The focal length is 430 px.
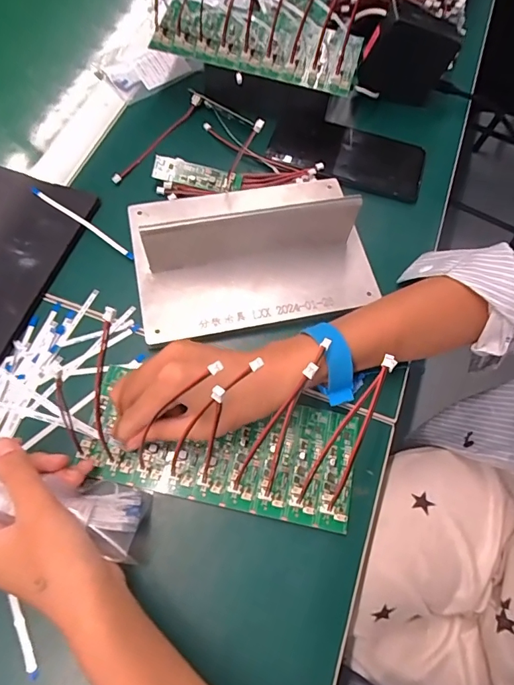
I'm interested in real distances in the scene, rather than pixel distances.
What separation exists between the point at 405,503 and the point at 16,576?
31.1 cm

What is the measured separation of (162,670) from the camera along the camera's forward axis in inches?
9.13

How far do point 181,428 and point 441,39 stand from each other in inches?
16.89

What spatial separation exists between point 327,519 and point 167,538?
112mm

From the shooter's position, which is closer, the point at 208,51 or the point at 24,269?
the point at 24,269

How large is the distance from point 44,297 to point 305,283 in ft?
0.725

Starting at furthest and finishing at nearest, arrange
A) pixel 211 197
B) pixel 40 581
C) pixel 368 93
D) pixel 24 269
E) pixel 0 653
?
pixel 368 93 → pixel 211 197 → pixel 24 269 → pixel 0 653 → pixel 40 581

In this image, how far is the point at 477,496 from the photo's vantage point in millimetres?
407

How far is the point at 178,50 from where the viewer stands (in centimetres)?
41.2

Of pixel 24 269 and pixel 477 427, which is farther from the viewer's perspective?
pixel 477 427

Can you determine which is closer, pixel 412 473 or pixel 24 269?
pixel 24 269

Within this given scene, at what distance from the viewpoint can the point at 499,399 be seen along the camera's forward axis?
39.3cm

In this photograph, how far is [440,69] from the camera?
440 mm

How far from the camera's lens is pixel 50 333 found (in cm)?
35.0

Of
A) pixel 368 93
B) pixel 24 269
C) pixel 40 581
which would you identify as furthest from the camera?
pixel 368 93

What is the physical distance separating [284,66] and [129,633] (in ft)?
1.517

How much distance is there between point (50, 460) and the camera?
286mm

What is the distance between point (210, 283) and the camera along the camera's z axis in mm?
366

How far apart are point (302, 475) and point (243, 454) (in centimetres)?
4.5

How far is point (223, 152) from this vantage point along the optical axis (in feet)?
1.453

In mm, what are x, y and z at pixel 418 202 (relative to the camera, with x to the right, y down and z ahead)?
(158, -137, 423)

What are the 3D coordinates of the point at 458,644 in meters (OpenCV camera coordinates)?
(0.185, 0.277, 0.397)

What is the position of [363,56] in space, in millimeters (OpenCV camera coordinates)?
(110, -295, 447)
